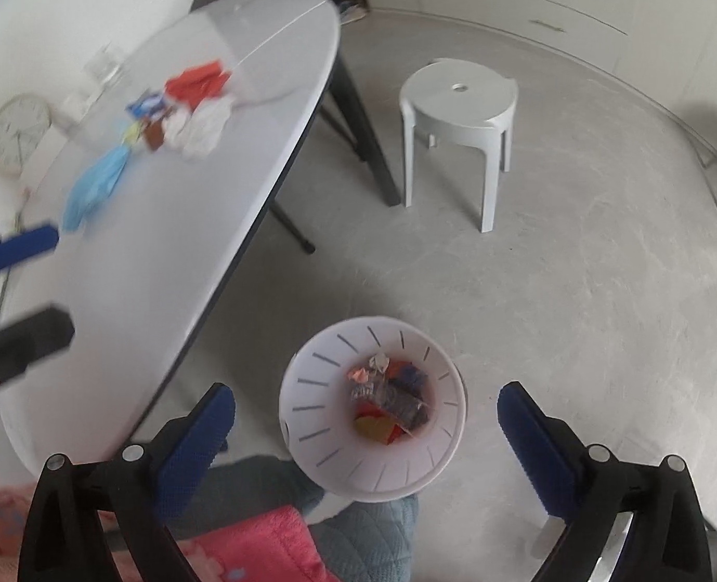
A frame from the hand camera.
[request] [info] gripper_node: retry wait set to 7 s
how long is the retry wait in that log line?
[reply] the retry wait is set to 7 s.
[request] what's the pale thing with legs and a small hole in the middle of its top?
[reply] a white stool
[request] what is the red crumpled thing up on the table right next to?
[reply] it's next to a white crumpled piece that looks like tissue or paper.
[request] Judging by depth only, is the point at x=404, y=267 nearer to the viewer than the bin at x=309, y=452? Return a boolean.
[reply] False
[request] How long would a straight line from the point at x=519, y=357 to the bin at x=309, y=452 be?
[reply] Roughly 0.673 m.
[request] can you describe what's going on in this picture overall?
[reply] a white bin with some colourful crumpled rubbish in it sits on a grey floor, beside a white table with more crumpled bits on top. there's a white stool further back, and dark gripper fingers with blue pads show at the edges. part of a person's clothing is visible at the bottom.
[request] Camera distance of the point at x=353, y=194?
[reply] The point at x=353, y=194 sits about 1.118 m away.
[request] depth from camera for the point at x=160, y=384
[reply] 0.229 m or so.
